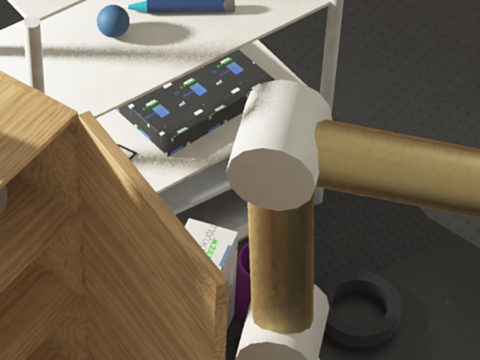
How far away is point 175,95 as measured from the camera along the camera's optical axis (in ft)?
7.262

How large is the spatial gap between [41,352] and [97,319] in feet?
0.497

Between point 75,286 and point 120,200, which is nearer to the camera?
point 120,200

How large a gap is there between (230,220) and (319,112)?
0.520 m

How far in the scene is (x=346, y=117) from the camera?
3667 millimetres

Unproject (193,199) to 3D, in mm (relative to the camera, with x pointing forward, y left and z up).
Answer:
(2375, 64, -27)

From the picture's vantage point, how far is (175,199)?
237.5 cm

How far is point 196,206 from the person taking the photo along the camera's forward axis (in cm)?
226.0

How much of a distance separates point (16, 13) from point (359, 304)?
70.49 inches

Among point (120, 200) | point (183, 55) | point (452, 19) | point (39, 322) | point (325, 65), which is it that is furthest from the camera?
point (452, 19)

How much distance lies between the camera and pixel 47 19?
2.075 meters

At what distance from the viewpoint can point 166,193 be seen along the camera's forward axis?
238.1cm

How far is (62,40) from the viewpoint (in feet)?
6.731

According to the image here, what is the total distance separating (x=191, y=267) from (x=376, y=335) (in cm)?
67.6

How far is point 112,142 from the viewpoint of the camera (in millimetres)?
1667

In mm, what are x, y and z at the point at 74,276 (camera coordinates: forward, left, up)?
(1882, 181, -105)

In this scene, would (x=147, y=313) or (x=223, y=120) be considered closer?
(x=147, y=313)
